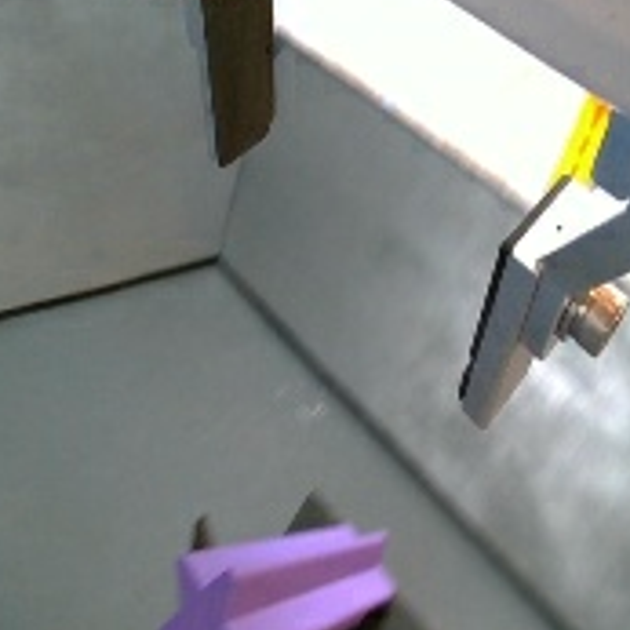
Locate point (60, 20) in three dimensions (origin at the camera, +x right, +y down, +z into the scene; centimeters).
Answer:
(-21.7, -18.8, 49.3)

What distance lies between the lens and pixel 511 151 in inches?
23.51

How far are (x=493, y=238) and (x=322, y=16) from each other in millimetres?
324

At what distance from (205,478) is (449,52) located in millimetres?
420

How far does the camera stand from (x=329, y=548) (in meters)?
0.275

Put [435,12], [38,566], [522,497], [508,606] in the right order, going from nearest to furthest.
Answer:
[38,566] → [508,606] → [522,497] → [435,12]

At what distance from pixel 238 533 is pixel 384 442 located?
0.515ft

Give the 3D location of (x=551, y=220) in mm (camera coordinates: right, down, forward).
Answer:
(46, -14, 111)

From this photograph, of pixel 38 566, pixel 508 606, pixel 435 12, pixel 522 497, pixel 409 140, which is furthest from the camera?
pixel 435 12

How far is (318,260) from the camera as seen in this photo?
21.74 inches

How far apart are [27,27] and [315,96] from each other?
27.9cm

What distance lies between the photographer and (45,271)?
46.4 cm

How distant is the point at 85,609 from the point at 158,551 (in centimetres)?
5.1

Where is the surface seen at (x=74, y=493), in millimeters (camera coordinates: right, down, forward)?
(-153, 85, 356)

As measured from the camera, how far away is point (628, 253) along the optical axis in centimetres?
9.7

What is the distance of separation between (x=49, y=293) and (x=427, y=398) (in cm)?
31.9

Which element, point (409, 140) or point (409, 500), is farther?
point (409, 140)

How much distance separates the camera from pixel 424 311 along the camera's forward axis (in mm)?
505

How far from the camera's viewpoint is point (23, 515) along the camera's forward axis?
33.5cm

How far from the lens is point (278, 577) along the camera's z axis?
23.0 cm

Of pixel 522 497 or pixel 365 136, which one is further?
pixel 365 136

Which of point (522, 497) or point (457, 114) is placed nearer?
point (522, 497)

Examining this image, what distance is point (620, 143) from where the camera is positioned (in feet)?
0.311
